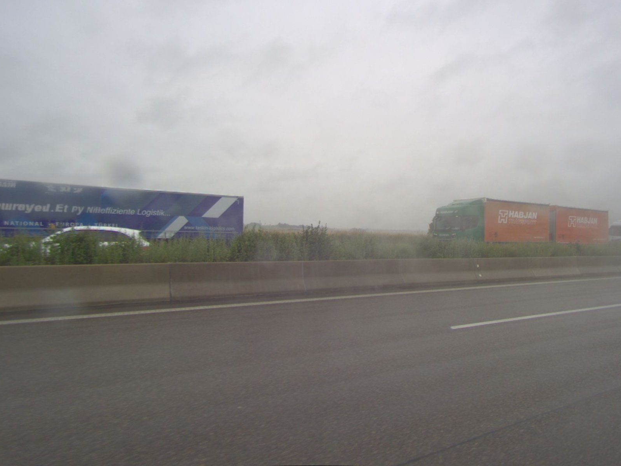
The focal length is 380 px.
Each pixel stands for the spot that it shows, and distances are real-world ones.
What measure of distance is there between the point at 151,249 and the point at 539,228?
28.2 meters

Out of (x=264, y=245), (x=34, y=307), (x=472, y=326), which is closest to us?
(x=472, y=326)

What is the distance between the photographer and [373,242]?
12727mm

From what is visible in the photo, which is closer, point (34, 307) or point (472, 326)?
point (472, 326)

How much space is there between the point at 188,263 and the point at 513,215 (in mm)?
24580

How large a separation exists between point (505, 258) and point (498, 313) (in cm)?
856

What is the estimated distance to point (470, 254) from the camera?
14.5 meters

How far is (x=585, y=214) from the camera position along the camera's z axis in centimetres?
3139

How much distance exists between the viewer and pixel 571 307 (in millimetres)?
8108

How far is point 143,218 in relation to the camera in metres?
22.9

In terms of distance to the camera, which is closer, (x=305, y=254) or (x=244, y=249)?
(x=244, y=249)

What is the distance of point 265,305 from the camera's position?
1020cm

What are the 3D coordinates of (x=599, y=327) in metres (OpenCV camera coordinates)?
(4.81, 1.52, 6.28)

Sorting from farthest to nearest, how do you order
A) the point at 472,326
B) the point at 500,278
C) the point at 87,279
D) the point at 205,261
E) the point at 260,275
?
the point at 500,278
the point at 260,275
the point at 205,261
the point at 87,279
the point at 472,326

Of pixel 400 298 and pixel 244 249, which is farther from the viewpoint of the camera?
pixel 244 249

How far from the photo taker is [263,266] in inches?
400

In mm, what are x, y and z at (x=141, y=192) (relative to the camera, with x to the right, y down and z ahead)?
(-10012, -2272, 22795)

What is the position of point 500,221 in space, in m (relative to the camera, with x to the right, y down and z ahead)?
(12.91, -0.72, 25.70)

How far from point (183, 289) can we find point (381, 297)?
4811 mm

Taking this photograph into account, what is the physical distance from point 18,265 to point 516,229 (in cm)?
2786

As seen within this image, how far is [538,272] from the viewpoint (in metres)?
15.8

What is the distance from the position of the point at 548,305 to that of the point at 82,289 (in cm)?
1000

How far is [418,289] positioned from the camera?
1088cm
